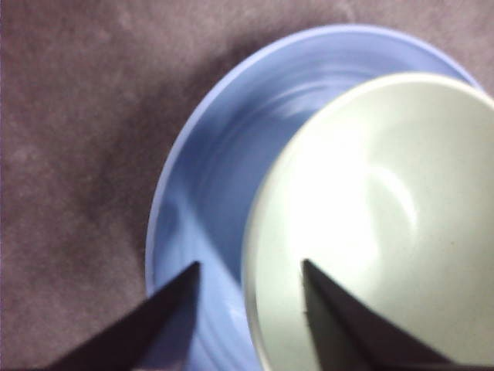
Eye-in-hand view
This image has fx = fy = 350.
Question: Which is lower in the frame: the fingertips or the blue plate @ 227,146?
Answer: the fingertips

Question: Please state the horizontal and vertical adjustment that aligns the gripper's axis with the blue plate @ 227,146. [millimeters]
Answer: 12mm to the left; 33mm up

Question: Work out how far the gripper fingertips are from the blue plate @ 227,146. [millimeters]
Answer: 57mm

